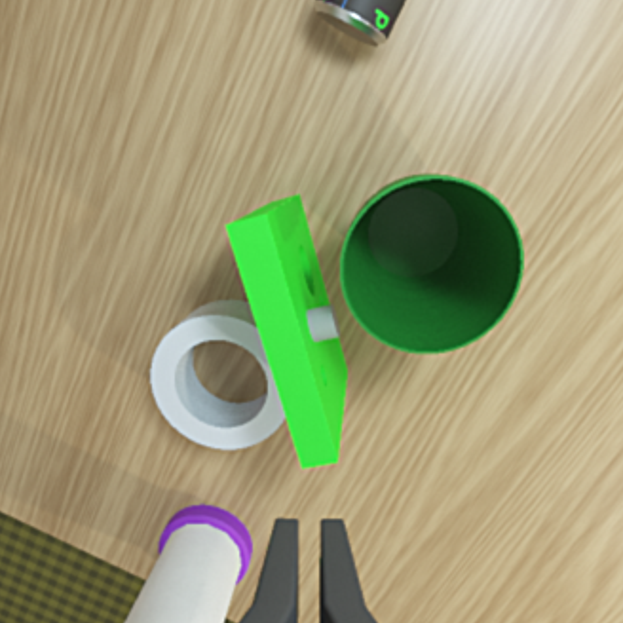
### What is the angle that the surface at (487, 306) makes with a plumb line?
1°

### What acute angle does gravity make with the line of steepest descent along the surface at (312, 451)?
90°

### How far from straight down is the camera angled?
17°

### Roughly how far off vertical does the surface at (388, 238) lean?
90°

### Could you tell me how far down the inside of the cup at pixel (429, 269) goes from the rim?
13.9 cm

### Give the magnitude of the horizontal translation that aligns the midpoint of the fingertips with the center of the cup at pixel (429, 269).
4.8 cm

